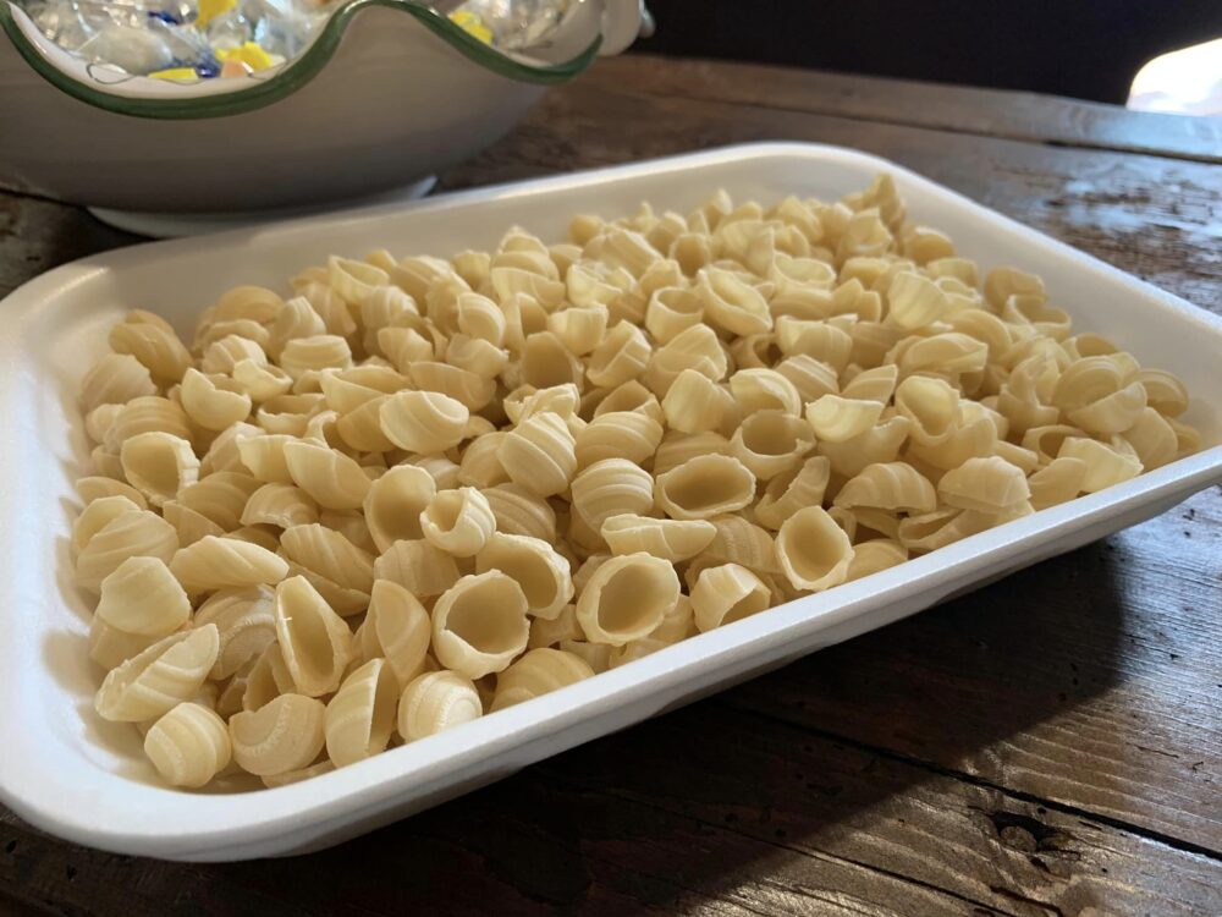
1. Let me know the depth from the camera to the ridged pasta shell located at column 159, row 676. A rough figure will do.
Approximately 28 cm.
